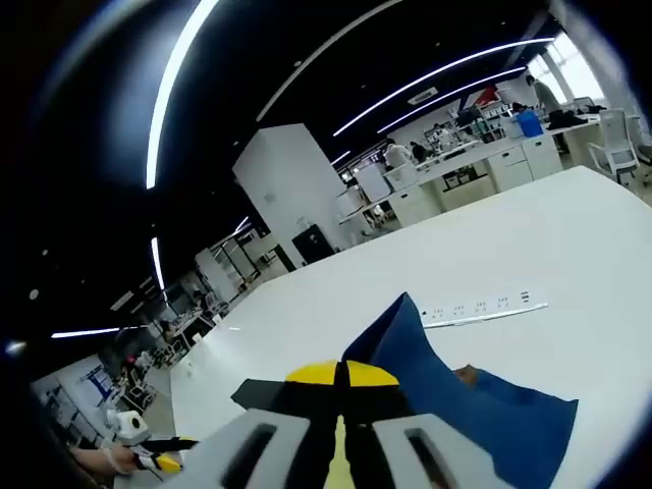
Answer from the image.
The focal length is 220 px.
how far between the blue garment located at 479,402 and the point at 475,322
151 millimeters
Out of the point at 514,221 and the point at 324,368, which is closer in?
the point at 324,368
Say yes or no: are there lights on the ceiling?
Yes, there are.
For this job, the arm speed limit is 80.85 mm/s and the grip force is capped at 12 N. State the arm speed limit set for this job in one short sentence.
The arm speed limit is 80.85 mm/s.
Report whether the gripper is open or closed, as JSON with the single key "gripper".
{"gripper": "closed"}
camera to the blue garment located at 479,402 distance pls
162 millimeters
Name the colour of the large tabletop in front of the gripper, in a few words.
It is white.
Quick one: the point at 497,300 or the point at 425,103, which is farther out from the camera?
the point at 425,103
